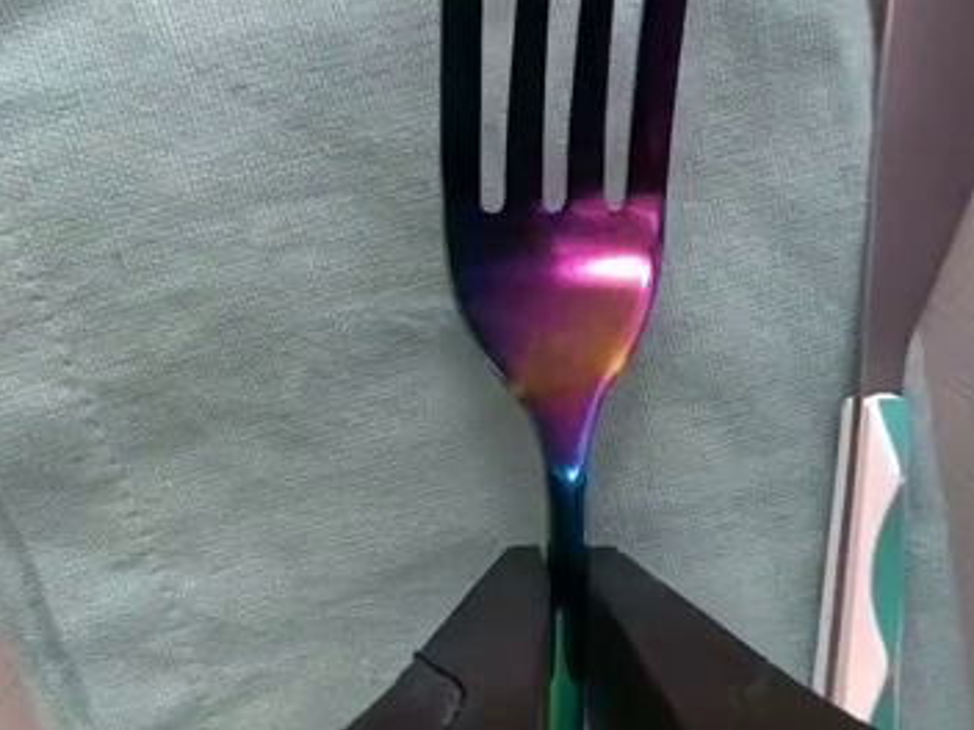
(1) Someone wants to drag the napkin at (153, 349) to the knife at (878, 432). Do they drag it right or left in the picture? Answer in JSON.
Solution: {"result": "right"}
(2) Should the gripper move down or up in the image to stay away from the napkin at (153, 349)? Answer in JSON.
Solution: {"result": "down"}
